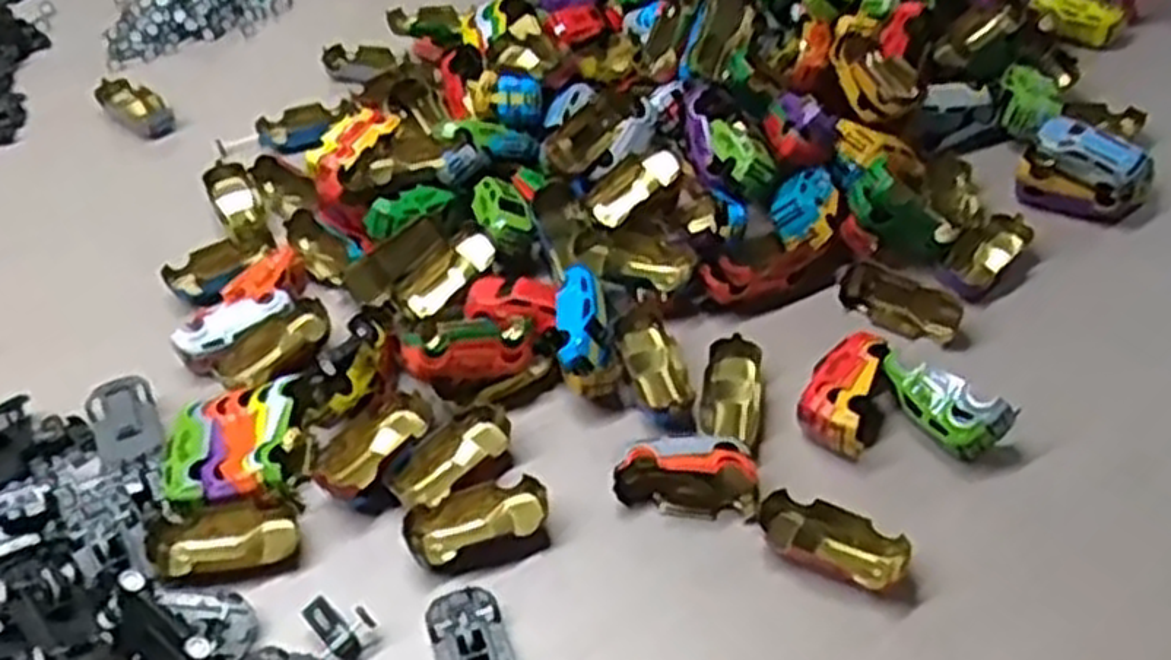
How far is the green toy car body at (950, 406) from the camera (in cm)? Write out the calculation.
Endpoints: (881, 364), (1010, 430)
Actual size ≈ 6.9 cm
Size in pixels = √((1010 - 881)² + (430 - 364)²) = 145 px
Focal length ≈ 1040 px
Distance = focal length · actual size / size in pixels = 1040 · 6.9 / 145 = 49.5 cm
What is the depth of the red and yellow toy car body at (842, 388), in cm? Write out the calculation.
Endpoints: (852, 333), (852, 461)
Actual size ≈ 6.3 cm
Size in pixels = 461 - 333 = 128 px
Distance = focal length · actual size / size in pixels = 1040 · 6.3 / 128 = 51.2 cm
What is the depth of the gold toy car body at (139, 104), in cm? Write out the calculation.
Endpoints: (99, 83), (172, 131)
Actual size ≈ 6.1 cm
Size in pixels = √((172 - 99)² + (131 - 83)²) = 87 px
Distance = focal length · actual size / size in pixels = 1040 · 6.1 / 87 = 72.9 cm
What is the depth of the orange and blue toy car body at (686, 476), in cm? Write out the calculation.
Endpoints: (612, 474), (759, 493)
Actual size ≈ 6.8 cm
Size in pixels = √((759 - 612)² + (493 - 474)²) = 148 px
Distance = focal length · actual size / size in pixels = 1040 · 6.8 / 148 = 47.8 cm
